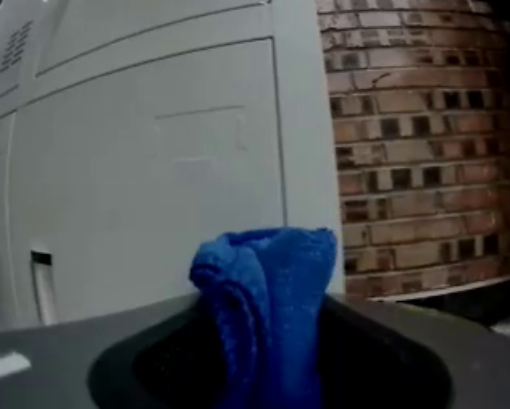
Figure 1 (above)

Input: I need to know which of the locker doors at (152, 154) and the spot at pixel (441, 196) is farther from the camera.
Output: spot at pixel (441, 196)
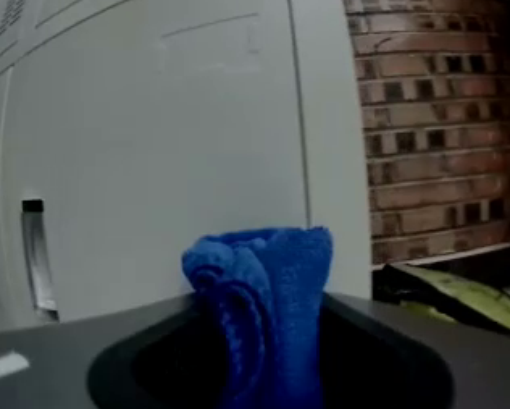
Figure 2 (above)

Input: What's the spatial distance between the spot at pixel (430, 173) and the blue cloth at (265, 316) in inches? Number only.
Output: 22
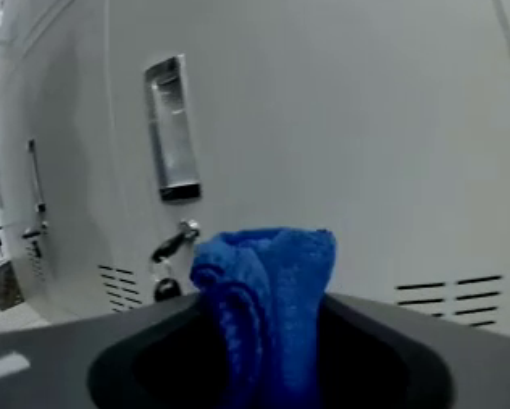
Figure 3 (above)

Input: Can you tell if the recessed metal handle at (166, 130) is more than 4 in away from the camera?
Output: Yes.
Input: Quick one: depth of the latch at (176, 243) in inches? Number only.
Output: 6
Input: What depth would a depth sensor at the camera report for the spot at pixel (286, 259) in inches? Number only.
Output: 4
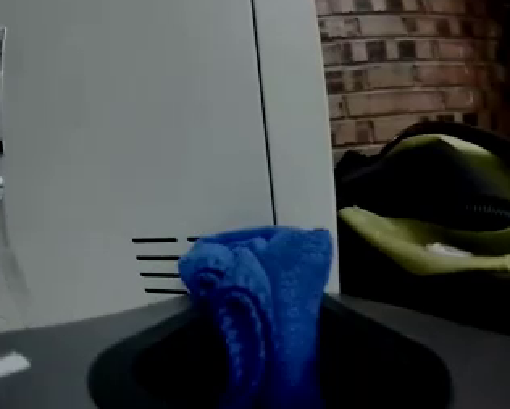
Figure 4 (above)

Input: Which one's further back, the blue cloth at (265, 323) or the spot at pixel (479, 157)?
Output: spot at pixel (479, 157)
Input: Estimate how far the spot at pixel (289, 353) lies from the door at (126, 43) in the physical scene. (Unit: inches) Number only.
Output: 7
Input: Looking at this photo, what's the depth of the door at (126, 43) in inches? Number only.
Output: 4
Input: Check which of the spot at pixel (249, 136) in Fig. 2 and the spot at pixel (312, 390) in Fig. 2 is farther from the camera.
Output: spot at pixel (249, 136) in Fig. 2
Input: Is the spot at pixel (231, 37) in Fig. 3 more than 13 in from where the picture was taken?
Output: No.
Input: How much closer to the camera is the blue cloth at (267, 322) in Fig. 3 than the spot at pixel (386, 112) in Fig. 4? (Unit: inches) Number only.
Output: 16
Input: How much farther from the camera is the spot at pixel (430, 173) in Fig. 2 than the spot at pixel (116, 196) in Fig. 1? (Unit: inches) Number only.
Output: 12
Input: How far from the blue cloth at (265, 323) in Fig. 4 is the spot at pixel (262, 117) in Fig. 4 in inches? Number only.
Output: 3
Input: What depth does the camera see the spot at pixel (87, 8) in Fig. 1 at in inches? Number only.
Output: 7
